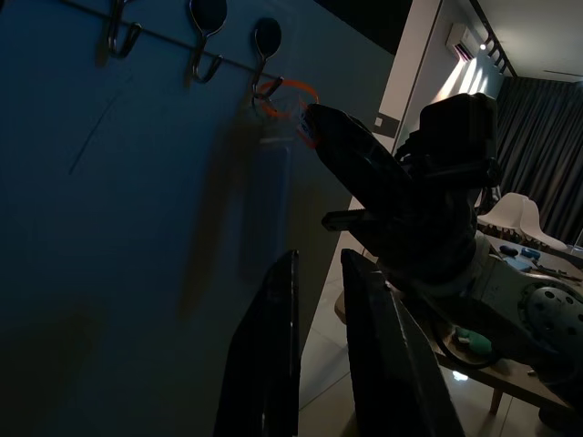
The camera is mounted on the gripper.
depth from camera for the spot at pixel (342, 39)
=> 0.301 meters
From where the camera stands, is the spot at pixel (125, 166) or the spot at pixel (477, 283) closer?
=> the spot at pixel (125, 166)
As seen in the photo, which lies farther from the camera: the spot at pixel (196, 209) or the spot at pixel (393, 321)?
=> the spot at pixel (196, 209)
